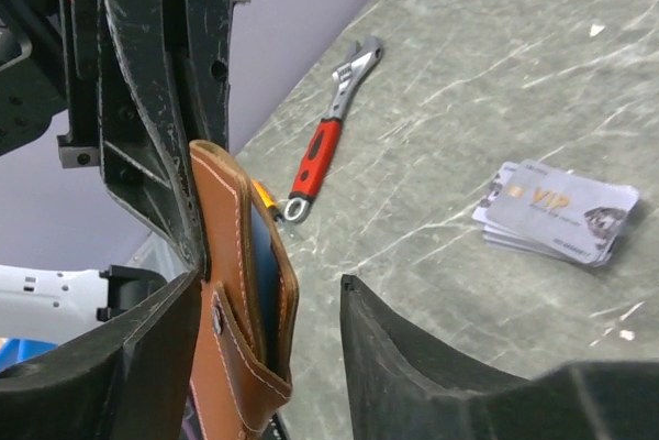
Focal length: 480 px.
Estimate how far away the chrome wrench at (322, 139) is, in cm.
59.6
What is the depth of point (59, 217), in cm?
70.6
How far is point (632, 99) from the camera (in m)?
0.35
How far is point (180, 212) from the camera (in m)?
0.18
